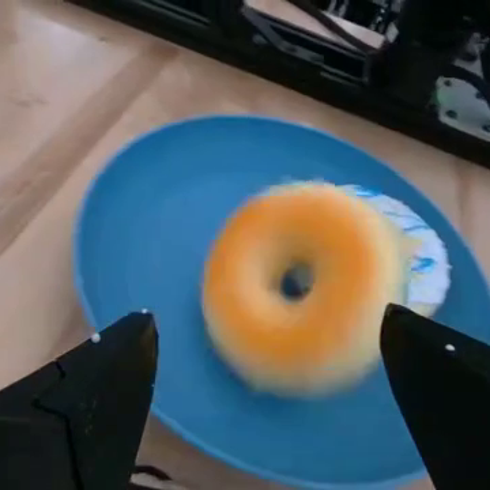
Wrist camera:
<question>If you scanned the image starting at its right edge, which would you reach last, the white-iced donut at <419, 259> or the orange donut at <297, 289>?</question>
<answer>the orange donut</answer>
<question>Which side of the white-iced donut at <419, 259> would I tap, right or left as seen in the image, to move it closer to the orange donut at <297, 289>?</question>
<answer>right</answer>
